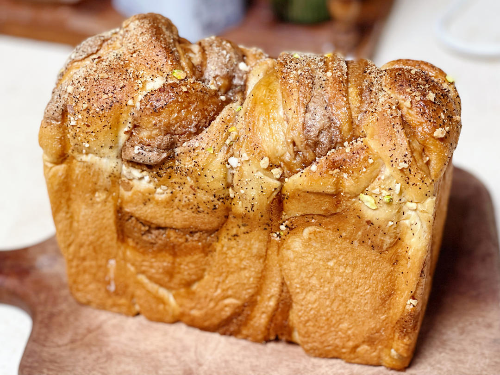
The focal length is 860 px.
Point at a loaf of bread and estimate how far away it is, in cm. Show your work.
Location: (252, 188)
Opposite edges: (39, 134), (441, 233)
Size in pixels = sqrt((441 - 39)^2 + (233 - 134)^2) = 414 px
Actual size ≈ 19.5 cm
Depth = focal length * actual size / size in pixels = 860 * 19.5 / 414 = 40.5 cm
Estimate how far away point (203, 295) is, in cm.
43.8
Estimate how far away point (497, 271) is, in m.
0.47
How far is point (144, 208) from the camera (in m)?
0.42
